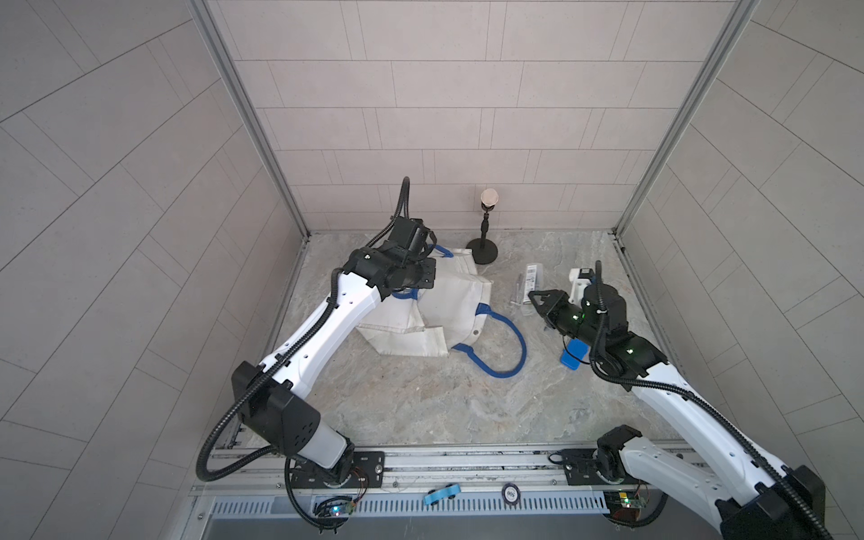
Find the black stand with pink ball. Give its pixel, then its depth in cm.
(489, 197), 94.8 cm
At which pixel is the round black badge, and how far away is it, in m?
(510, 492), 0.712 m
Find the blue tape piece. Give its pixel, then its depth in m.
(454, 490), 0.699 m
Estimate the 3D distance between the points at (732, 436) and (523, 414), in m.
0.456
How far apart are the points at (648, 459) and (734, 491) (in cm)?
16.8
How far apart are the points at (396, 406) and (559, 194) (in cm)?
84.7
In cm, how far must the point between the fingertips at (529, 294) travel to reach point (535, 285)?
2.5
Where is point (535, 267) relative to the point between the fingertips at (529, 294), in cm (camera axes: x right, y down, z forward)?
2.1, -6.4, 3.3
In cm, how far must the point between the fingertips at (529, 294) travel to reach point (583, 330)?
16.7
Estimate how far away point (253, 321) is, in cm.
93.1
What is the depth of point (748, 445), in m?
0.421
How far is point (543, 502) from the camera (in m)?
0.705
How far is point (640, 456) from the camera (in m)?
0.598
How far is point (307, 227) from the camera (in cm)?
123.7
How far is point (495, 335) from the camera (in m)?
0.963
